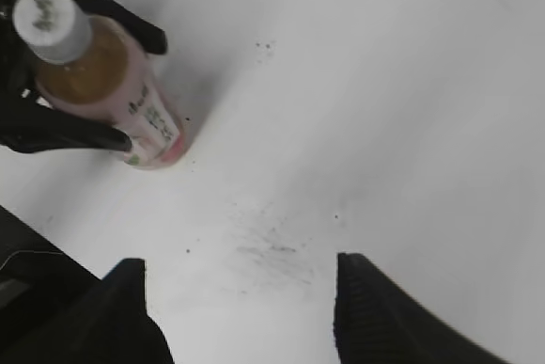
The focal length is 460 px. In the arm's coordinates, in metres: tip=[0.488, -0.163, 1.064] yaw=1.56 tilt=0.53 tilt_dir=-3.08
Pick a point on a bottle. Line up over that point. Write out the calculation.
Bottle: at (104, 80)
Spot straight below the gripper: (251, 256)
Offset right in the picture ≈ -0.073 m
Offset up in the picture ≈ 0.097 m
Picture right, in the arm's axes = (cos(yaw), sin(yaw)) = (cos(1.56), sin(1.56)) = (0.011, 1.000)
Picture up, in the arm's axes = (-sin(yaw), cos(yaw)) = (-1.000, 0.011)
Move = offset right · picture right + offset up · picture up = -0.073 · (0.011, 1.000) + 0.097 · (-1.000, 0.011) = (-0.098, -0.072) m
Goal = tip + move = (0.488, -0.163) + (-0.098, -0.072) = (0.390, -0.235) m
Length of the move = √((-0.098)² + (-0.072)²) = 0.122 m
Lined up to begin with (within 0.02 m)? 0.122 ≥ 0.02, so no
